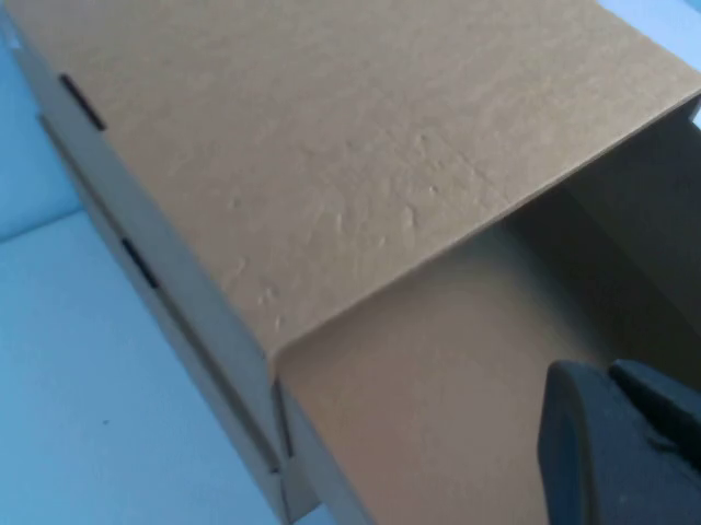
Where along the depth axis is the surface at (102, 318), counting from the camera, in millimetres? 591 millimetres
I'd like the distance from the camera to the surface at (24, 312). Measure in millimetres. 593 millimetres
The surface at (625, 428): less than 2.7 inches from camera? Nope
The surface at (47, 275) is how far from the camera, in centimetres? 61.5 centimetres
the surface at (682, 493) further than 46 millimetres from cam Yep
